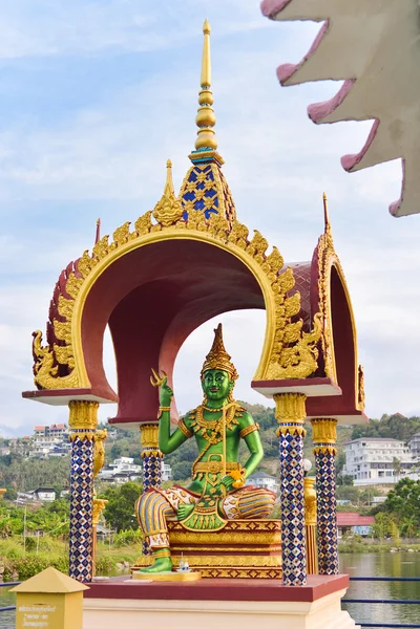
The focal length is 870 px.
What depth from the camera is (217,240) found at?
8.16 metres

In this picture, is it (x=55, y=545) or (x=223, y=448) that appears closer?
(x=223, y=448)

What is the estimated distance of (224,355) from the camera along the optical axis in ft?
30.6

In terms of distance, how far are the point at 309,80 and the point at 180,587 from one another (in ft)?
19.6

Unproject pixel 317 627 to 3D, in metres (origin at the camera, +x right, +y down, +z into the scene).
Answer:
(0.94, 2.73, 7.55)

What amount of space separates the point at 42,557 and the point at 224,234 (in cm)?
2608

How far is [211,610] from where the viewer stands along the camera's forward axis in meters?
7.42

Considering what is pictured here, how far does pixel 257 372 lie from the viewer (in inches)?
306

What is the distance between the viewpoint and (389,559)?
147 feet

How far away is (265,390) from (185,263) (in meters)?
1.78

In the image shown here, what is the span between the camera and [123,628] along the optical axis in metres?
7.69

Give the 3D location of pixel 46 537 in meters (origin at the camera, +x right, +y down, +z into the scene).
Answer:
(-6.82, 9.33, 36.28)

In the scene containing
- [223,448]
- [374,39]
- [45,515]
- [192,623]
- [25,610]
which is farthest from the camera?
[45,515]

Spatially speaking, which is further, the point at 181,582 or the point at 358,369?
the point at 358,369

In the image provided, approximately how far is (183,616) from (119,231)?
3618 millimetres

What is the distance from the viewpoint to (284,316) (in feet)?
25.8

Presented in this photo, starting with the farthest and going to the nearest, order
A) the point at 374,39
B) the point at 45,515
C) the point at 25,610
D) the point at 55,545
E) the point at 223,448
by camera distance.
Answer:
the point at 45,515, the point at 55,545, the point at 223,448, the point at 25,610, the point at 374,39

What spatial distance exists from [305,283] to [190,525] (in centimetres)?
257

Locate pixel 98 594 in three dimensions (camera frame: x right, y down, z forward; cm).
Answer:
(-100, 252, 780)

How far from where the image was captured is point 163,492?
8.54 meters

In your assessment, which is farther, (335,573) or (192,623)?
(335,573)

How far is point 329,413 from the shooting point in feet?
32.4

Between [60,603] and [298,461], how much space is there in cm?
334
